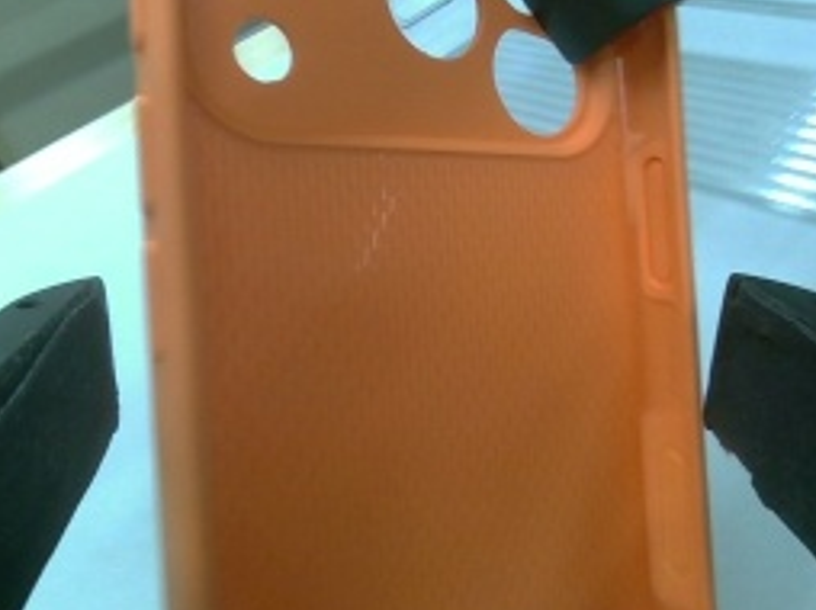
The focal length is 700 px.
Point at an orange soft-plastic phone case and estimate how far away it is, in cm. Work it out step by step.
Location: (422, 306)
Endpoints: (152, 282), (687, 248)
Apparent span = √((687 − 152)² + (282 − 248)²) = 536 px
True span ≈ 6.7 cm
Distance = focal length × true span / apparent span = 700 × 6.7 / 536 = 8.8 cm
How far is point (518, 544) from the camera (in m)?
0.090
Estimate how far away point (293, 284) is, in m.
0.088
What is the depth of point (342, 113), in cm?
9.2
